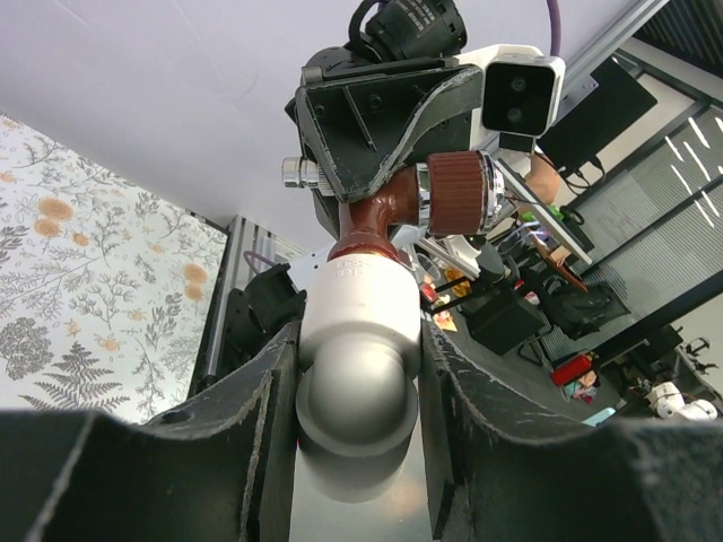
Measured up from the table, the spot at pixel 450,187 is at 448 mm.
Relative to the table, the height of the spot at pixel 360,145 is 431 mm.
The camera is 487 mm above the table.
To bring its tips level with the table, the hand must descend 408 mm.
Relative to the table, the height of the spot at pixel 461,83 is 479 mm.
